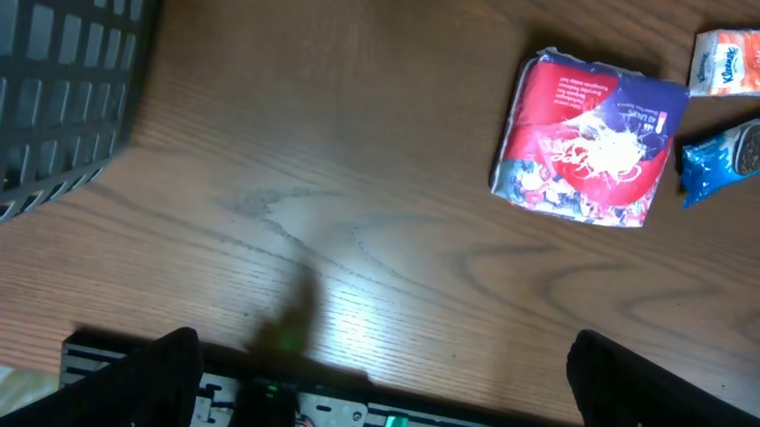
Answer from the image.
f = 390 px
**How far is the blue Oreo pack in front of your fingers, counting only the gripper's forward direction (centimeters)?**
26.4 centimetres forward.

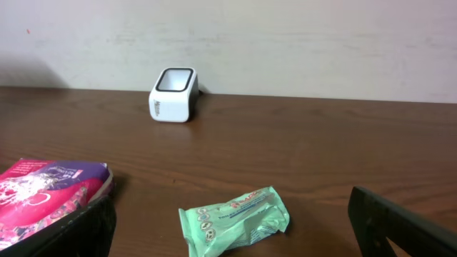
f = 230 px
**How far is the green packet in front of your fingers, counting only the gripper's forward direction (centimeters)?**
10.7 centimetres forward.

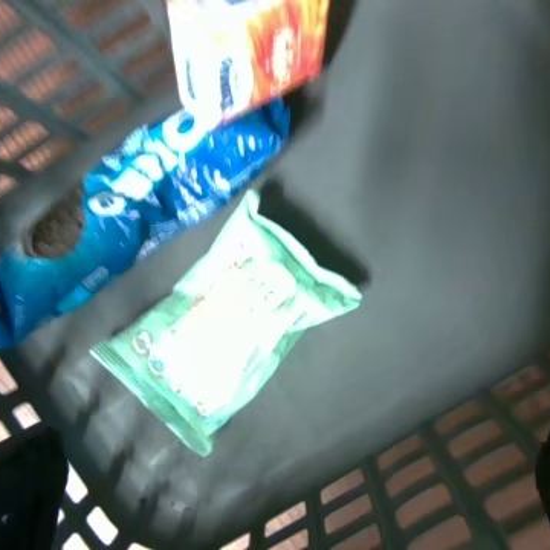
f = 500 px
**How far is the packet seen at column 197, row 353 in front of your fingers, counting only the gripper's forward direction (centimeters)?**
13.9 centimetres forward.

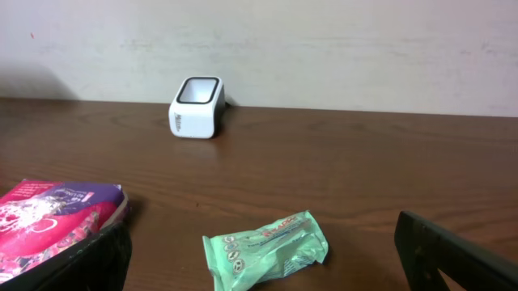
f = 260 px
**How far is the green packet in front of your fingers, counting only the gripper's forward direction (centimeters)?**
10.6 centimetres forward.

